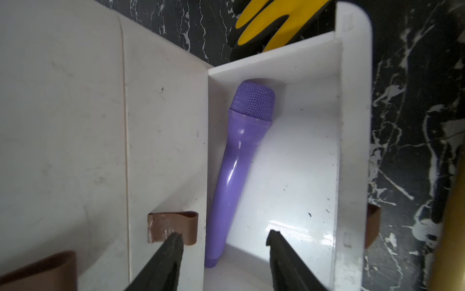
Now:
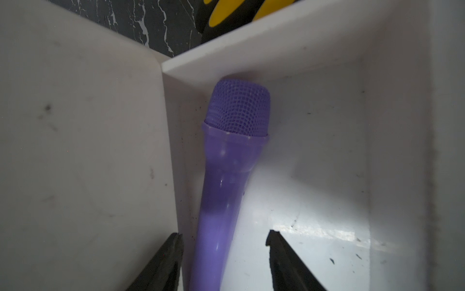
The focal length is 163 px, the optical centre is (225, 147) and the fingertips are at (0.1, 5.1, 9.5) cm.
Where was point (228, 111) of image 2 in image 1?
[246, 102]
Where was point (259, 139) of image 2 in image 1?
[264, 122]
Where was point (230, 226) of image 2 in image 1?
[239, 188]
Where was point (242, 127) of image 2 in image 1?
[253, 113]
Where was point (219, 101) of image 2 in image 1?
[241, 95]
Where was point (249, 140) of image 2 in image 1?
[258, 121]
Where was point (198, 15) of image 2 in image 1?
[230, 35]
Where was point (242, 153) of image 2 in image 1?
[252, 131]
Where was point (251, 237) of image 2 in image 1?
[253, 198]
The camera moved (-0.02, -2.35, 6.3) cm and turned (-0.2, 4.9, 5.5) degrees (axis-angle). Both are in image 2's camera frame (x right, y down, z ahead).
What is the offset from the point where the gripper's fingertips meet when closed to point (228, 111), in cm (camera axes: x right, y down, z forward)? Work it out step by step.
Match in image 1: (246, 102)
Lens distortion: small, but non-square pixels can throw off triangulation
Depth: about 10.4 cm
Right of the camera: about 0.2 cm
Down from the camera: about -2.1 cm
Offset = (right, down, depth) - fingertips = (0.2, -2.1, 10.4) - (0.1, 5.1, 9.5) = (0.1, -7.2, 0.9) cm
Would closing now pinch that exact spot? no
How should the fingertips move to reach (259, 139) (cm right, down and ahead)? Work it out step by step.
Match in image 1: (264, 122)
Lens distortion: small, but non-square pixels can throw off triangulation
Depth: about 10.7 cm
Right of the camera = (x - centre x) * depth / focal length = (259 - 225) * 10.7 / 163 = 2.2 cm
Down from the camera = (y - centre y) * depth / focal length = (139 - 147) * 10.7 / 163 = -0.5 cm
Offset = (right, down, depth) - fingertips = (2.2, -0.5, 10.7) - (0.1, 5.1, 9.5) = (2.1, -5.6, 1.2) cm
Would closing now pinch that exact spot? no
